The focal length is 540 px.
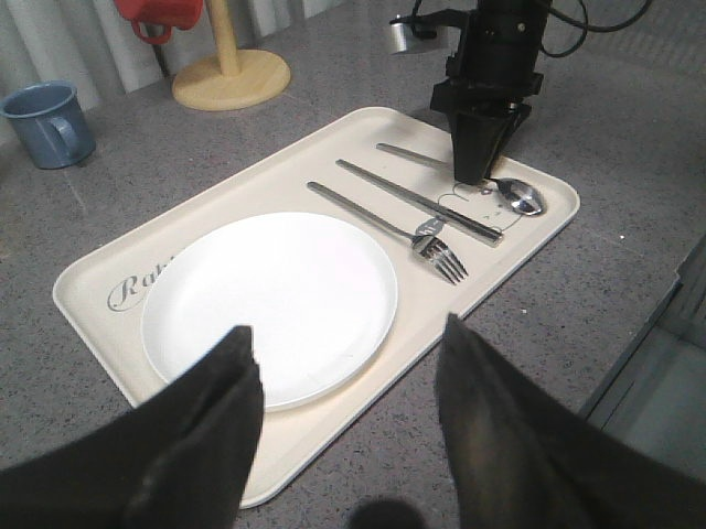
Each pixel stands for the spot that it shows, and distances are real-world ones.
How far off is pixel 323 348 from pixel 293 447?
7.0 cm

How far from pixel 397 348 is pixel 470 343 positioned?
26.9 cm

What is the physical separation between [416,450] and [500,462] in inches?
9.80

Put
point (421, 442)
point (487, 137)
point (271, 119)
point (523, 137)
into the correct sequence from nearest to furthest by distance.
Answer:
point (421, 442) < point (487, 137) < point (523, 137) < point (271, 119)

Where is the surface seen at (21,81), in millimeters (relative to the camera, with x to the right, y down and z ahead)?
(-382, -183, 627)

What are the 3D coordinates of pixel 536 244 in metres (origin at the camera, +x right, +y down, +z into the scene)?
(0.142, 0.003, 0.422)

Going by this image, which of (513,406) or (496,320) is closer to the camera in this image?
(513,406)

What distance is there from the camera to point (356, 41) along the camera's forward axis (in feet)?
2.504

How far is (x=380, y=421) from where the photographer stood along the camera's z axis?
33.3cm

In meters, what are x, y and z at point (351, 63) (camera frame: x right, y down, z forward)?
(-0.003, -0.232, 0.710)

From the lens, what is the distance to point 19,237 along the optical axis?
498mm

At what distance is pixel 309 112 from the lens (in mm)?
624

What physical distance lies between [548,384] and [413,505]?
0.378 ft

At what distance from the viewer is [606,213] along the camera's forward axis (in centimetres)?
45.4

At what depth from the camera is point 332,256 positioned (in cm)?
42.9

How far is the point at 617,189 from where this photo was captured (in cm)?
47.6

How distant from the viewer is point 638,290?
392 mm

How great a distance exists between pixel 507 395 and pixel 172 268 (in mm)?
368

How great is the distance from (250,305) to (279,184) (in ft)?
0.509

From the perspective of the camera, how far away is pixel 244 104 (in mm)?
647

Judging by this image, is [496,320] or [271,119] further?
[271,119]

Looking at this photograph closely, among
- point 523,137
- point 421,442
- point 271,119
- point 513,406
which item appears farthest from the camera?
point 271,119

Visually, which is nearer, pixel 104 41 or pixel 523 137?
pixel 523 137
